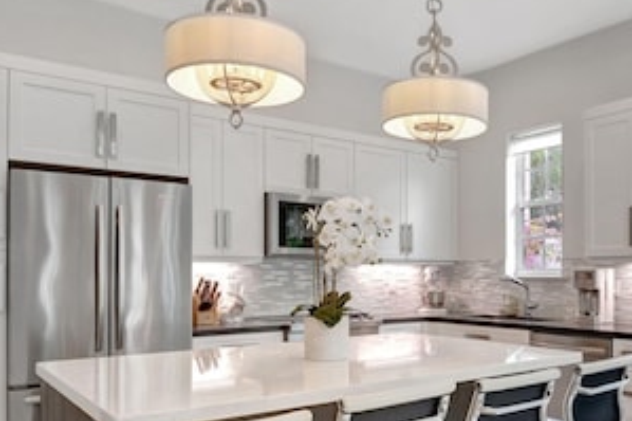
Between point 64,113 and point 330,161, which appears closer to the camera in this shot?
point 64,113

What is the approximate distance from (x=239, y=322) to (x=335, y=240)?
91.0 inches

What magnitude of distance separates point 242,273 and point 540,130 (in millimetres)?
2685

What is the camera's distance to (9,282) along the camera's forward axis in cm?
357

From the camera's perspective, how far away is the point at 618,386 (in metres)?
2.37

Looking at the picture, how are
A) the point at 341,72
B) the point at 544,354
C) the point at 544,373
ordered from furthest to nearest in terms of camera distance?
the point at 341,72, the point at 544,354, the point at 544,373

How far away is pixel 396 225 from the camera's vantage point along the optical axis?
17.9 feet

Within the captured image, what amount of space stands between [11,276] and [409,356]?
87.9 inches

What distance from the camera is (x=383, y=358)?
8.33 ft

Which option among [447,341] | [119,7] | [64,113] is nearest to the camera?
[447,341]

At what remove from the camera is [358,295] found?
555 centimetres

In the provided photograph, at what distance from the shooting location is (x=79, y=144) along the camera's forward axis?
3.91 m

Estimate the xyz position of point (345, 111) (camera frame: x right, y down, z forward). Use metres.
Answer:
(0.29, -0.84, 5.64)

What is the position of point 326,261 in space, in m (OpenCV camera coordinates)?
(0.05, 0.21, 2.49)

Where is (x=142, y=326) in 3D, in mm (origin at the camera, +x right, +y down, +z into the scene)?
(-989, 693, 3785)

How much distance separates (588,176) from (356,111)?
2167 millimetres

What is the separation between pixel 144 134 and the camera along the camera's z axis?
413cm

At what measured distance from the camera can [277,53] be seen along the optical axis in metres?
2.07

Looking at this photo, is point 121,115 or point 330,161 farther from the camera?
point 330,161

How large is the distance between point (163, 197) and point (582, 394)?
267cm

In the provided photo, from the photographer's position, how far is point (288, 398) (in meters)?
1.81

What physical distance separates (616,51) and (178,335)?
3645 mm

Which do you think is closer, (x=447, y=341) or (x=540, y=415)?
(x=540, y=415)
